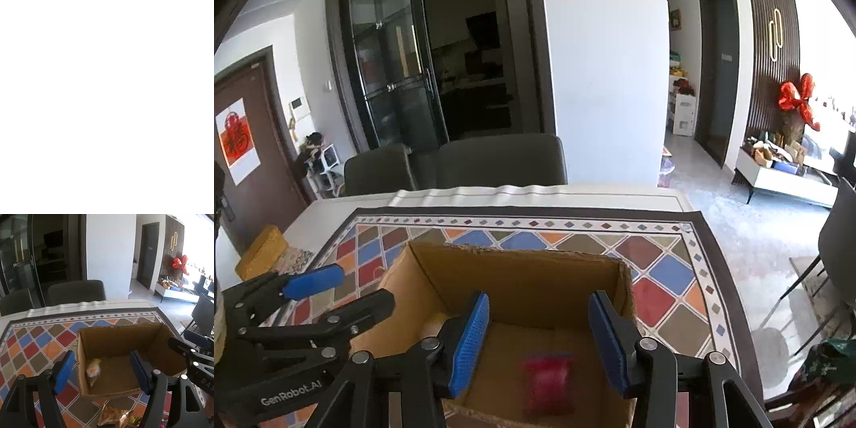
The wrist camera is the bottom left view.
Operator: If I'm looking through this camera, how far away is the blurred white snack bag seen at (93, 370), in cm? Just the number.
Robot: 25.4
Operator: In terms of depth, which comes first from the camera: the tablecloth seen at (37, 345) or the open cardboard box seen at (120, 332)?
Robot: open cardboard box
Operator: Given point (32, 379) and point (89, 258), return the one farther from the camera.
Robot: point (89, 258)
